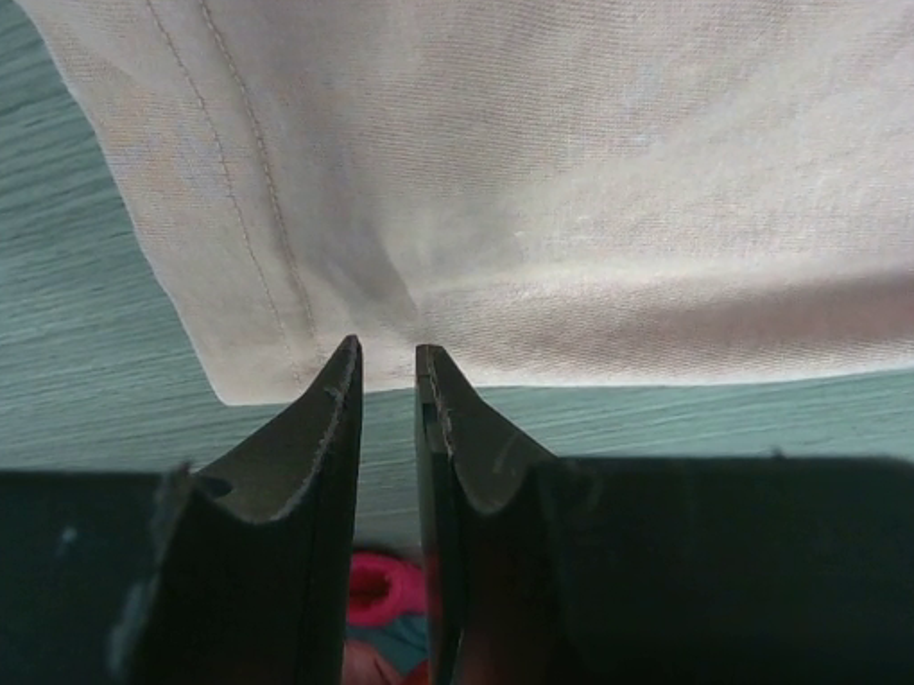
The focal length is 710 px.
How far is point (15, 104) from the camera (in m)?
0.12
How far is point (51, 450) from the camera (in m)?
0.22
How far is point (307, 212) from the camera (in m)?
0.13
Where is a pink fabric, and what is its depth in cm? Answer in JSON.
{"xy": [389, 587], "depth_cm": 25.9}
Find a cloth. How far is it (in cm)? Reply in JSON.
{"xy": [560, 106], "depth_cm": 11.0}
